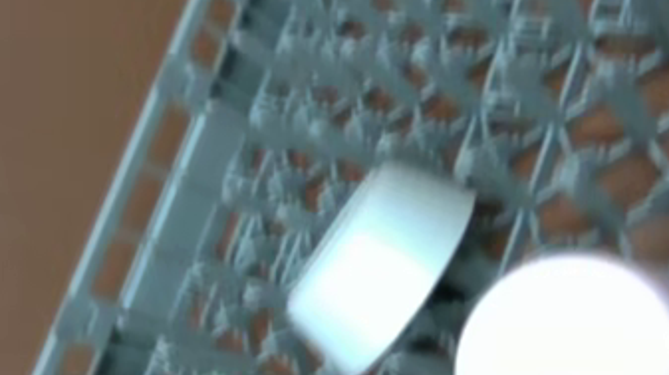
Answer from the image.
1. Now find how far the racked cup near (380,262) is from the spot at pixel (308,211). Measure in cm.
Around 16.8 cm.
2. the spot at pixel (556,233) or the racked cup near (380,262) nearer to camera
Closer: the racked cup near (380,262)
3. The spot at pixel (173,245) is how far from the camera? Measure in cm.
The depth is 50.2 cm.
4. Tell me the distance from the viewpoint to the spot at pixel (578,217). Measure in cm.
Around 34.5 cm.
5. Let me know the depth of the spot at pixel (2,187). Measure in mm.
The camera is 512 mm from the spot at pixel (2,187).
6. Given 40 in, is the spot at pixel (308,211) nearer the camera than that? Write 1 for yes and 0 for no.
1
